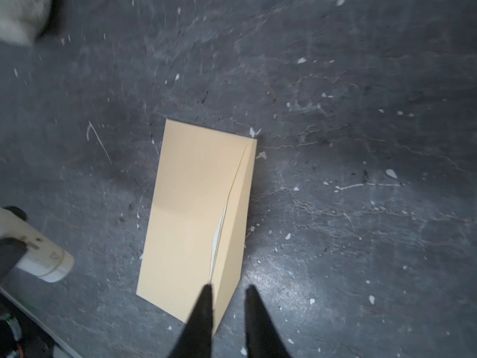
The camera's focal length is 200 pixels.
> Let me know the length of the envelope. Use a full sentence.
Based on the photo, the length of the envelope is estimated at 22.0cm.
